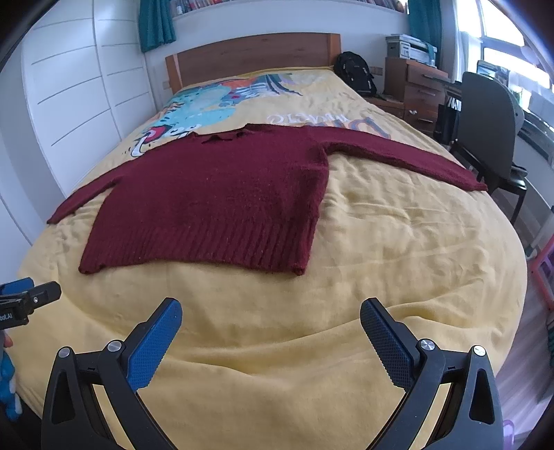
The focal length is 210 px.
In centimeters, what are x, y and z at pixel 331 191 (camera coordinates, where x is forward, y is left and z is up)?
(31.6, -9.1, 6.9)

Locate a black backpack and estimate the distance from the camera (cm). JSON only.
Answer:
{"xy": [357, 73], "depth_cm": 121.4}

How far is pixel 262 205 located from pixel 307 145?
0.206 metres

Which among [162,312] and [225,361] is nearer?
[162,312]

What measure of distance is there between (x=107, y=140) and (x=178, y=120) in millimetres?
758

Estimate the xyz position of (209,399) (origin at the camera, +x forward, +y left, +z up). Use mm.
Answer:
(138, 54, -139)

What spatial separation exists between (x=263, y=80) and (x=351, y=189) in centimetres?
136.1

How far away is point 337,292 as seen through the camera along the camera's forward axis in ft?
0.718

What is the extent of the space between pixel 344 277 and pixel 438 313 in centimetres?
12.1

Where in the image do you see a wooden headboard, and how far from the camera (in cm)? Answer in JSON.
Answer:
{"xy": [253, 59], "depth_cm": 132.0}

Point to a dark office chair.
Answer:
[488,125]

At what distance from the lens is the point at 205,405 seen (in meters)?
0.133

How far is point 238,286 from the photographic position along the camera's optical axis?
23.6 cm

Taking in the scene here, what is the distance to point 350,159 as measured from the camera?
0.380 metres

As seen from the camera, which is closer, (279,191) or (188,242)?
(188,242)

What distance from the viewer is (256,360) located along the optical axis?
0.618ft

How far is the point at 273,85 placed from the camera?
3.697ft

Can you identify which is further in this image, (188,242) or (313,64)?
(313,64)

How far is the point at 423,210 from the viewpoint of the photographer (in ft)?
0.910

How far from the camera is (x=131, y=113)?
1.270m
